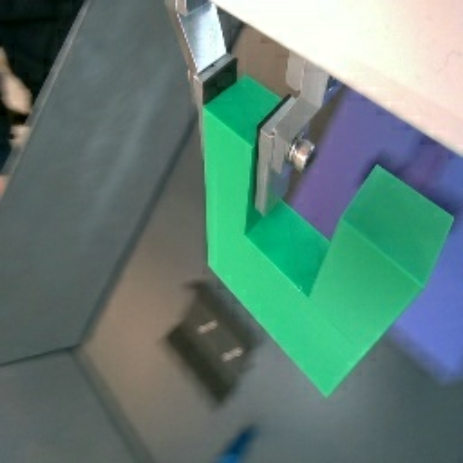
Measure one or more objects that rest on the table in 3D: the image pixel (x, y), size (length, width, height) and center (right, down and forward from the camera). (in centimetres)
- black plastic part: [212, 340]; [12.2, 9.2, 2.6]; [-3.2, 12.1, 43.5] cm

